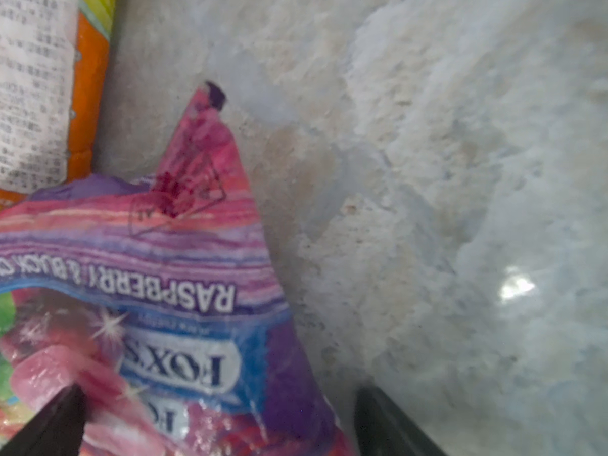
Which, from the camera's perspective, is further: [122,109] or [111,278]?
[122,109]

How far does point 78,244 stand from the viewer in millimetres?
65

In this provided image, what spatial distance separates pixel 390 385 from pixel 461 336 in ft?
0.07

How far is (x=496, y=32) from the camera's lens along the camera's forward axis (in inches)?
2.93

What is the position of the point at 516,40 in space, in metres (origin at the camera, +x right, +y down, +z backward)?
(0.038, -0.033, -0.075)

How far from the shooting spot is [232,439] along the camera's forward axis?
71 mm

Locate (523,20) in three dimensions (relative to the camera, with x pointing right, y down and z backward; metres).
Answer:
(0.039, -0.036, -0.074)

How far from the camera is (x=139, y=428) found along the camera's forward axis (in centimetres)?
7.4

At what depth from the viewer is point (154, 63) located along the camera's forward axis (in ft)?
0.28

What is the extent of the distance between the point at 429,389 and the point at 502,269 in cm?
3.5

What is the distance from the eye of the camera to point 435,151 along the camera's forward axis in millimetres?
82

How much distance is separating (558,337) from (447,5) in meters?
0.07

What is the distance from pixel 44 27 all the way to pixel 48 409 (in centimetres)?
8.5

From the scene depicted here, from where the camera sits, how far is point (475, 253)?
8.8cm

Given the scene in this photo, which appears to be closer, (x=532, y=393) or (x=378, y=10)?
(x=378, y=10)

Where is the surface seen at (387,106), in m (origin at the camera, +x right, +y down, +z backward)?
(0.017, -0.025, -0.081)

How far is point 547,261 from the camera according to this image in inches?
3.40

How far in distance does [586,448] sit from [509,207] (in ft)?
0.19

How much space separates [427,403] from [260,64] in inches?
3.65

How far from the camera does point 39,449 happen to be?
0.06m
